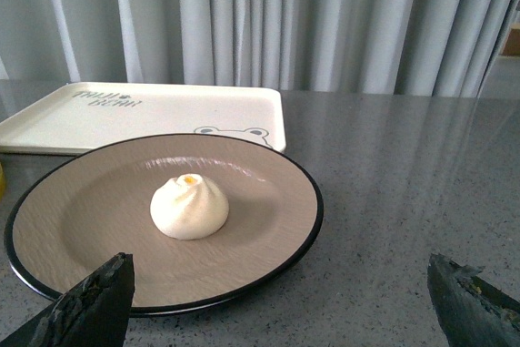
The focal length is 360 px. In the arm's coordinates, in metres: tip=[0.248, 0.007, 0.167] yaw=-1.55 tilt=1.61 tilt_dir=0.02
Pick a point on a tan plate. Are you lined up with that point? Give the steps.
Tan plate: pixel (85, 214)
Where the gripper would land if it went straight down: below the image
Offset right in the image ≈ -0.133 m
Offset up in the image ≈ 0.158 m
Image right, in the arm's axes = (cos(yaw), sin(yaw)) = (cos(-1.55), sin(-1.55)) = (0.021, -1.000)
Image up, in the arm's axes = (-sin(yaw), cos(yaw)) = (1.000, 0.021)
Move = offset right × image right + offset up × image up = -0.133 × (0.021, -1.000) + 0.158 × (1.000, 0.021) = (0.155, 0.136) m
Goal = tip + move = (0.248, 0.007) + (0.155, 0.136) = (0.403, 0.143) m
Length of the move = √(0.155² + 0.136²) = 0.206 m
Lined up (within 0.02 m)? 0.206 ≥ 0.02, so no
